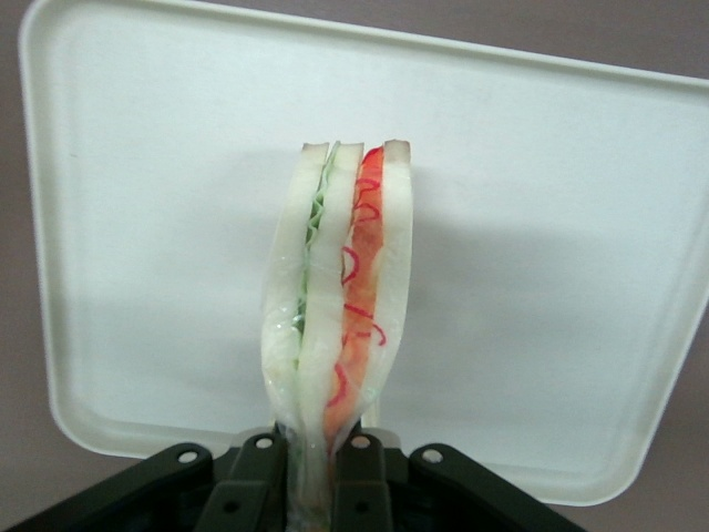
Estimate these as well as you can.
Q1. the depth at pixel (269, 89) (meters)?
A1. 0.223 m.

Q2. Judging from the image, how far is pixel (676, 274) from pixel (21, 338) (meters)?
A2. 0.399 m.

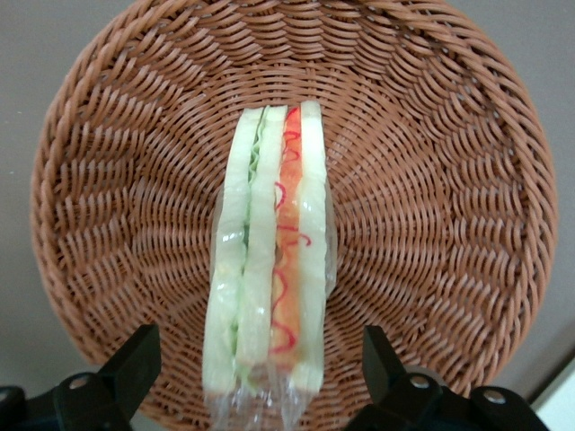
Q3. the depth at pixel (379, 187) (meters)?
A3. 0.225 m.

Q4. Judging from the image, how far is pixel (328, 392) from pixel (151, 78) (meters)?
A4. 0.236 m.

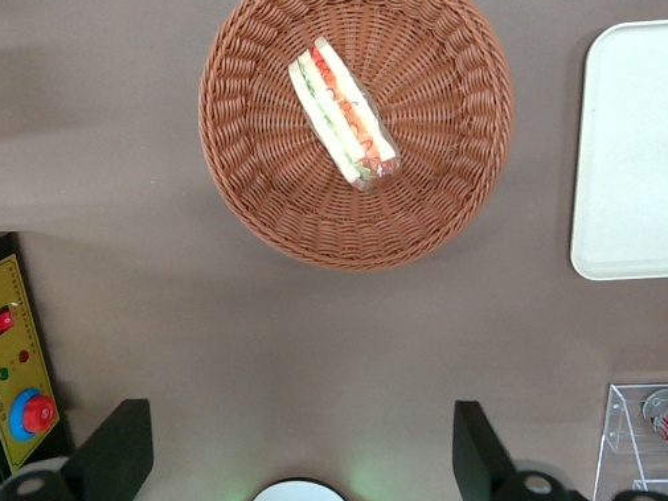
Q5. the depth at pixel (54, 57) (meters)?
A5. 0.525 m.

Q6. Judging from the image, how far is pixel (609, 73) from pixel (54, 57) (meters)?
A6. 0.559 m.

